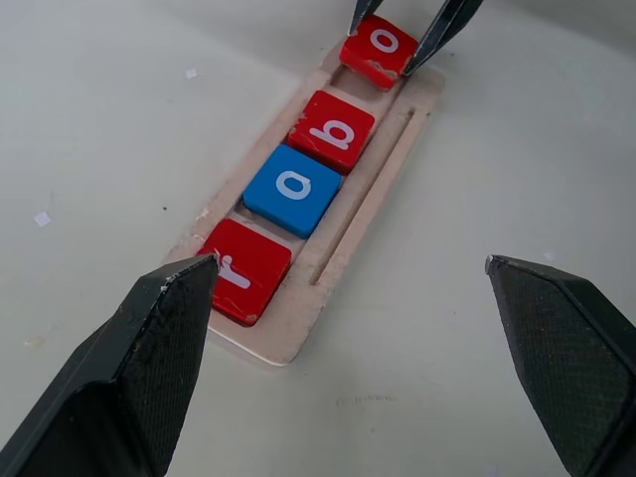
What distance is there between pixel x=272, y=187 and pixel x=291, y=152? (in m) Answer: 0.019
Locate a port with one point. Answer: port not found
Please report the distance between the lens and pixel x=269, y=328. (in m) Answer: 0.143
